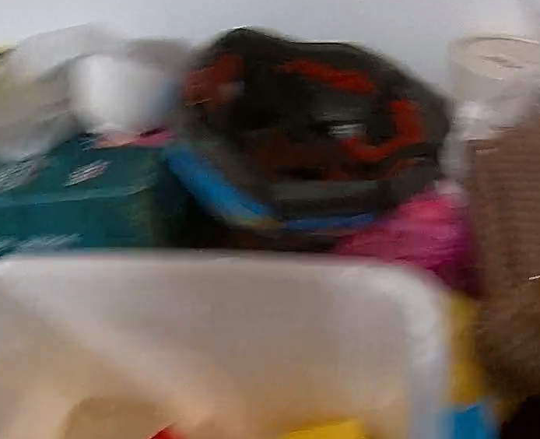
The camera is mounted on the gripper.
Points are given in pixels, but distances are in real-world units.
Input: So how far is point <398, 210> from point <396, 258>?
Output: 4.4 centimeters
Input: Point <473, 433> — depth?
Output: 23.3 centimeters
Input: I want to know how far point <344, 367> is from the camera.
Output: 32.2 centimeters
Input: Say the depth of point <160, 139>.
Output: 55.1 centimeters
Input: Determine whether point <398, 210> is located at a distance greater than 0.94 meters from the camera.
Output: no
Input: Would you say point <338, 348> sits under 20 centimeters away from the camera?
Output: no
